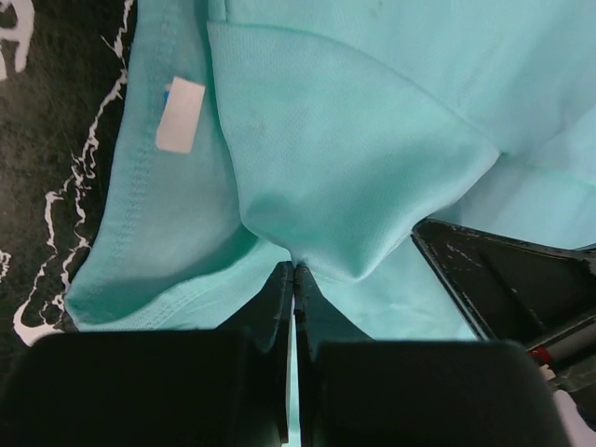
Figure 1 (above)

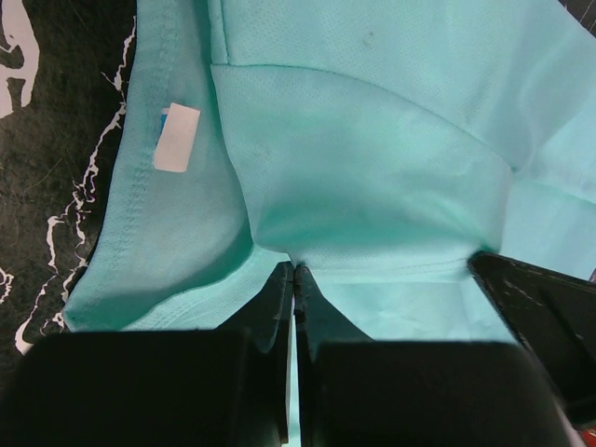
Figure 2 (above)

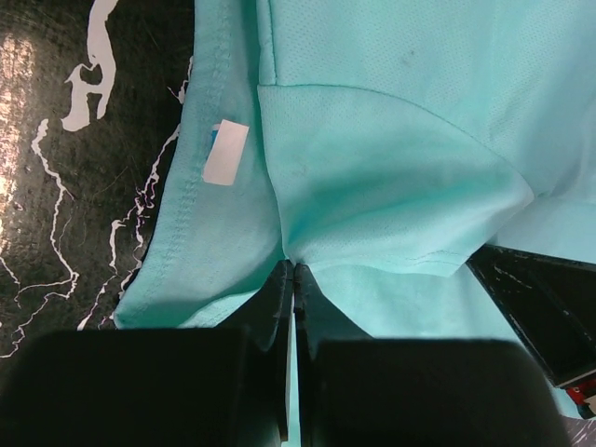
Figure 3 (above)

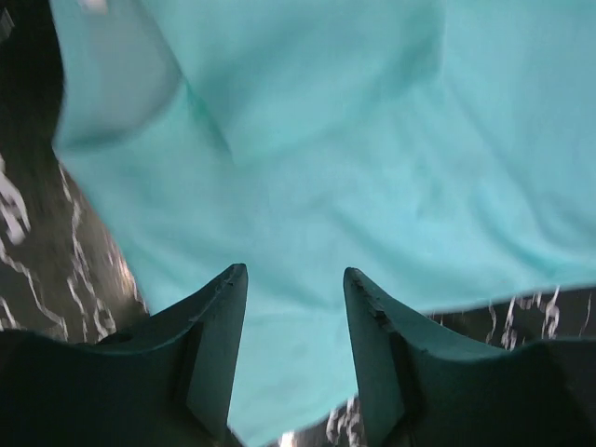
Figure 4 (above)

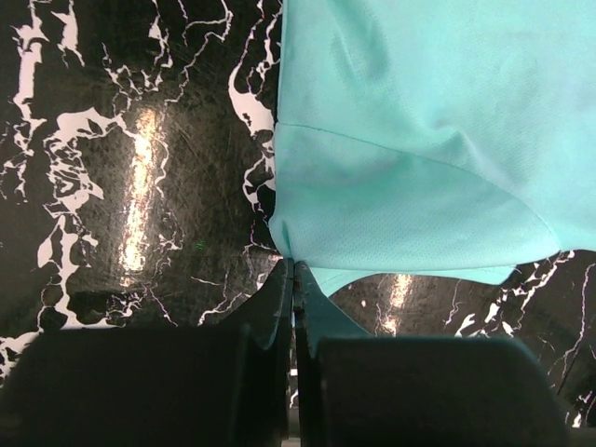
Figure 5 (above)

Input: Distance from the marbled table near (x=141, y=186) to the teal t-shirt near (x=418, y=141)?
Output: 146 millimeters
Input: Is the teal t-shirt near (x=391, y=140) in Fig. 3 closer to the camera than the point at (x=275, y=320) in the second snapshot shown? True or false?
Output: false
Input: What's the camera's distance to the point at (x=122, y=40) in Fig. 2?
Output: 123 millimeters
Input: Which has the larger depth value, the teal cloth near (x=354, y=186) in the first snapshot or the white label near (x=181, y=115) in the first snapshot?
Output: the teal cloth
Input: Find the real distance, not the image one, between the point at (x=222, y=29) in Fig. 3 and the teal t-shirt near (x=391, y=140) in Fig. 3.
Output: 87 millimeters
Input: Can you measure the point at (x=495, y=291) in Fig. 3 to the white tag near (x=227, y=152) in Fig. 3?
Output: 157 millimeters
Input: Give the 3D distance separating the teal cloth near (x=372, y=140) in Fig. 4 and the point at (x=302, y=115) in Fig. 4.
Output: 57 millimeters
